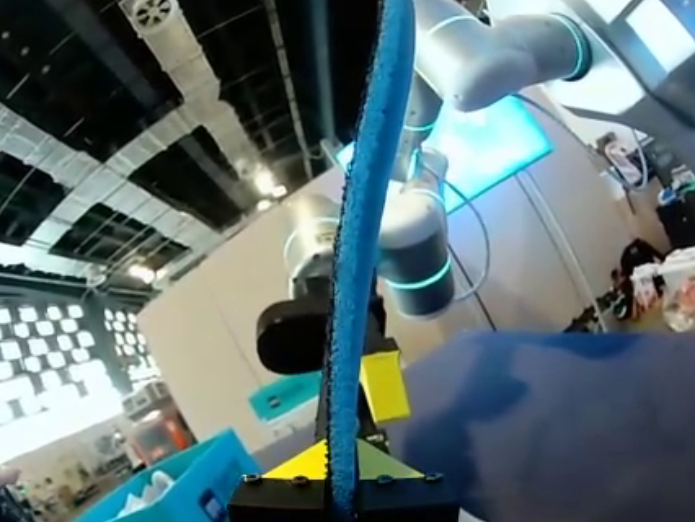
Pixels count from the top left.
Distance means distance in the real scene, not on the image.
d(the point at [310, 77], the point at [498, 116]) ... 4.9 m.
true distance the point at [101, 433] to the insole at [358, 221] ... 8.0 m.
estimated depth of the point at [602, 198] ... 2.3 m.
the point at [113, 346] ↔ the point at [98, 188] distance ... 3.8 m.
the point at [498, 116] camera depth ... 1.6 m.
